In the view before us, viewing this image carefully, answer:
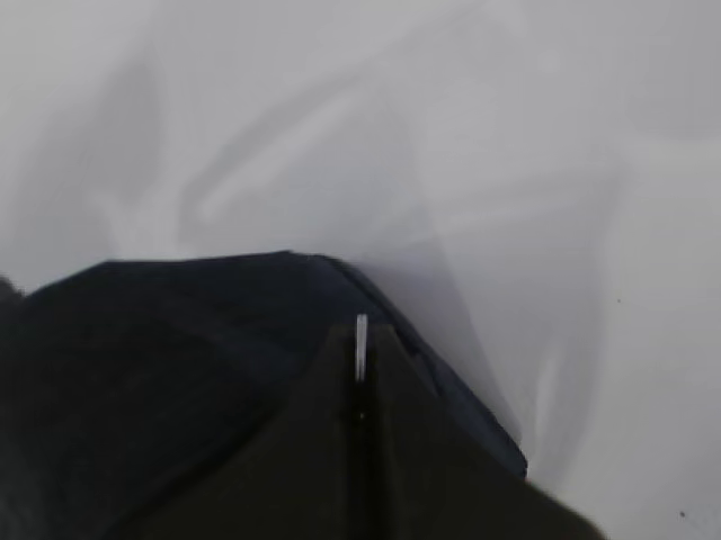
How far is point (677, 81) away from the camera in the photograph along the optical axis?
0.25 meters

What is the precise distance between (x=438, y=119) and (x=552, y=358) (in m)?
0.13

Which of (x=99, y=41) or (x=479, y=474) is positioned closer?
(x=479, y=474)

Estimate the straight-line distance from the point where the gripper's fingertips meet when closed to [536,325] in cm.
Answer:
15.3

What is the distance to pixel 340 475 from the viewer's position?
68 mm

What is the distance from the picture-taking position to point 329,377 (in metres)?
0.09

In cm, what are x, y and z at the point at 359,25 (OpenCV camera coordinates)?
(-0.2, -12.1, 30.0)

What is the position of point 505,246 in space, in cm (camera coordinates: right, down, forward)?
(6.7, -0.1, 26.1)

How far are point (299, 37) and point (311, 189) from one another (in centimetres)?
8.8

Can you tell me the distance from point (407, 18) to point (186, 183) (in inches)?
6.11

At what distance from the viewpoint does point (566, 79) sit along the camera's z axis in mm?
261

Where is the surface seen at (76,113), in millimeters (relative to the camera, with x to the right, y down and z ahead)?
(-187, -89, 364)

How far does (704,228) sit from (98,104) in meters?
0.35

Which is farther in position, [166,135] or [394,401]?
[166,135]

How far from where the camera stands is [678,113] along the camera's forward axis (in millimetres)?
244

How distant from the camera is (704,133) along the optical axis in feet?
0.79

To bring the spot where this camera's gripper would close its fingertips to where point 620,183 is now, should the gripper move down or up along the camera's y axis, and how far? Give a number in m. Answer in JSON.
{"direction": "up", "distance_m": 0.055}

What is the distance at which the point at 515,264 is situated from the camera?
258mm

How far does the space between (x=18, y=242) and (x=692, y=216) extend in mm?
379

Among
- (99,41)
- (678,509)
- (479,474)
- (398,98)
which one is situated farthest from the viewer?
(99,41)

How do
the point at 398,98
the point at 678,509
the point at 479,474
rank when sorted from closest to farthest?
the point at 479,474 < the point at 678,509 < the point at 398,98

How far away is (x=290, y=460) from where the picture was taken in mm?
71

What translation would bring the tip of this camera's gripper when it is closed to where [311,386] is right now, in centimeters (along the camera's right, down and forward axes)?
(-0.7, -0.3, -3.0)

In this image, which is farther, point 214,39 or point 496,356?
point 214,39

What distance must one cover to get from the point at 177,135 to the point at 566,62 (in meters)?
0.22

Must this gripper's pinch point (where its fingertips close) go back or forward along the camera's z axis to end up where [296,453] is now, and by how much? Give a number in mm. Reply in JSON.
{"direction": "back", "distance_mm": 48}

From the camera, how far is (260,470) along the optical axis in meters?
0.07
